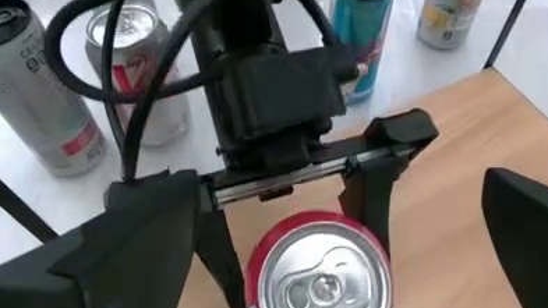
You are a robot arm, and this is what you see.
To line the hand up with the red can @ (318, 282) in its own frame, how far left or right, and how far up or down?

It's 0.3 cm to the left and 7.3 cm down in the gripper's frame.

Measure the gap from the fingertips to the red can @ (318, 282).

Around 9.3 cm, I'd say.

